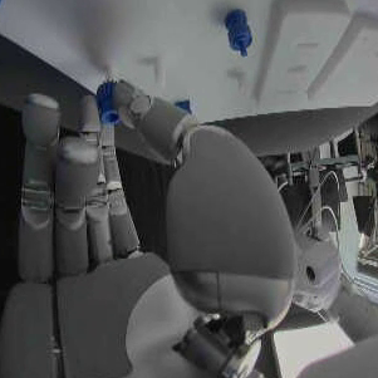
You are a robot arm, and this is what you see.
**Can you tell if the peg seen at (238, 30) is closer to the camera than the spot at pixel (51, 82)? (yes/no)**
yes

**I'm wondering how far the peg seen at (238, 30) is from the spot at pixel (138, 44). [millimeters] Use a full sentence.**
The 3D distance between the spot at pixel (138, 44) and the peg seen at (238, 30) comes to 65 millimeters.

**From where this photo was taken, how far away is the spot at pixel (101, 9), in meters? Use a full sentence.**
From where the picture was taken, the spot at pixel (101, 9) is about 0.061 meters away.

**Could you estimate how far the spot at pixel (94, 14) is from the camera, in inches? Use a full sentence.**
The range from the camera to the spot at pixel (94, 14) is 2.4 inches.

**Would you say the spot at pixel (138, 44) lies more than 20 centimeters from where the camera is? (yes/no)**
no

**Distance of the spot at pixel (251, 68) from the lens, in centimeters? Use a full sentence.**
The range from the camera to the spot at pixel (251, 68) is 13.1 centimeters.

